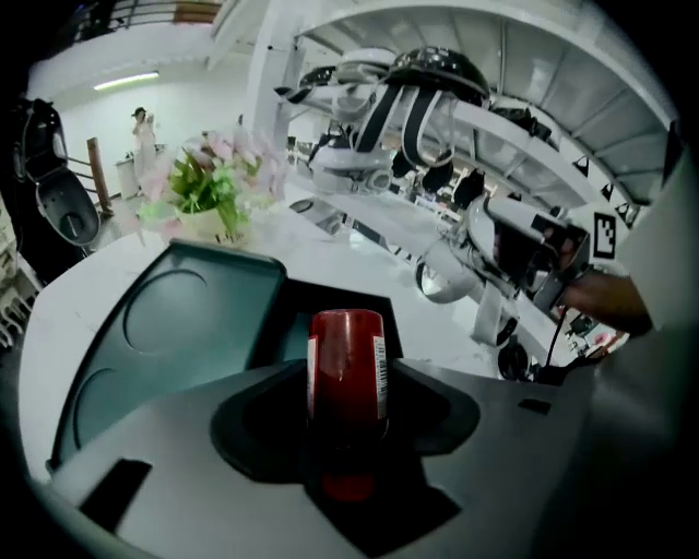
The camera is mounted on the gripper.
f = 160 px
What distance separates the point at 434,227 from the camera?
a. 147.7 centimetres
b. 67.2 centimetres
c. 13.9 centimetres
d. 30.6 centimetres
b
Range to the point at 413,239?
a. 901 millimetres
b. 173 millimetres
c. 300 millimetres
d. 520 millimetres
d
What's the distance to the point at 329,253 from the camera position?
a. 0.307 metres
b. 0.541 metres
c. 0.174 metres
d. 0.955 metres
a
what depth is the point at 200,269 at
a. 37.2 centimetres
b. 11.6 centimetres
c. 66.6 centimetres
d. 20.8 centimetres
b
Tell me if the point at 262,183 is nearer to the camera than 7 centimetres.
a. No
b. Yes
a
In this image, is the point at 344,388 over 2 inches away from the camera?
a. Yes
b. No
a
